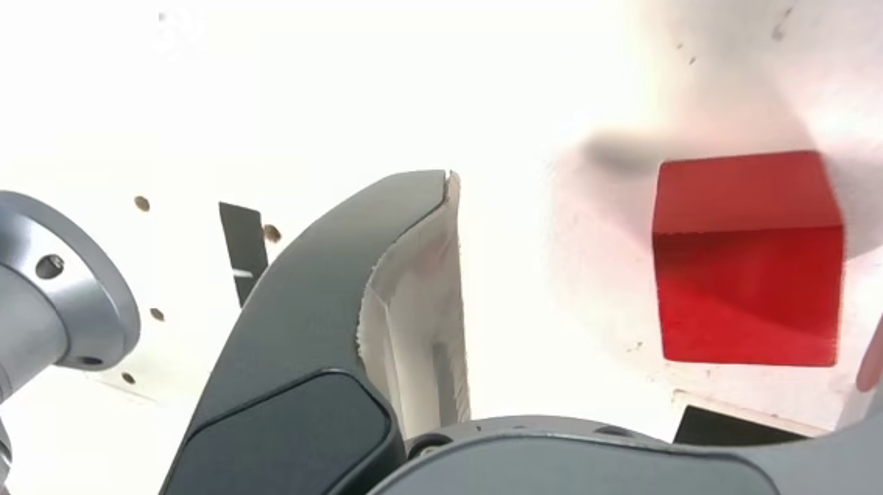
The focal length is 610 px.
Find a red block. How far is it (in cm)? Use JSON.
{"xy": [746, 226], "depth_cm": 13.6}
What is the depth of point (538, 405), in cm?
24.4
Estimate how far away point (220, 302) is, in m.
0.28
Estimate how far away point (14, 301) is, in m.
0.27
